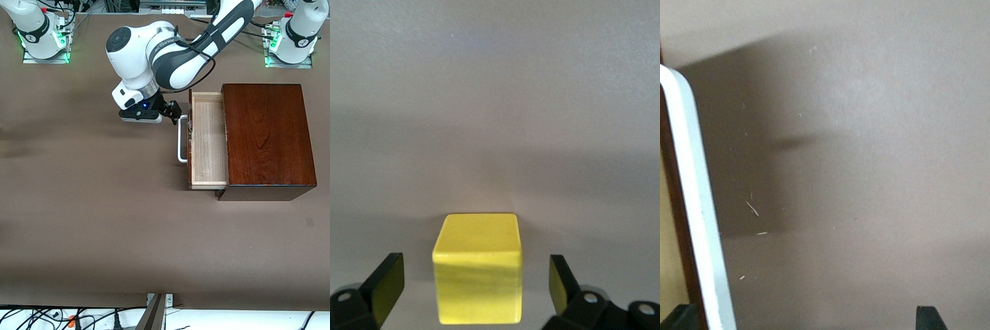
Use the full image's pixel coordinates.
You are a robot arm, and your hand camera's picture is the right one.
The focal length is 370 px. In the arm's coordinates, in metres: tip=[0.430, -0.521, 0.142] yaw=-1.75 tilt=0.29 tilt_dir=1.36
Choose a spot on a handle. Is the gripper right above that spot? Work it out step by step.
Handle: at (695, 227)
Going straight down, the gripper lands at: (871, 233)
Error right in the picture ≈ -0.052 m
Error up in the picture ≈ 0.038 m
Picture right, in the arm's axes = (cos(yaw), sin(yaw)) = (cos(-1.75), sin(-1.75)) = (-0.178, -0.984)
Picture up, in the arm's axes = (-sin(yaw), cos(yaw)) = (0.984, -0.178)
Move = error right × picture right + error up × picture up = -0.052 × (-0.178, -0.984) + 0.038 × (0.984, -0.178) = (0.047, 0.044) m
Goal = tip + move = (0.430, -0.521) + (0.047, 0.044) = (0.477, -0.477) m
Distance to move = √(0.047² + 0.044²) = 0.064 m
Lined up (within 0.02 m)? 0.064 ≥ 0.02, so no
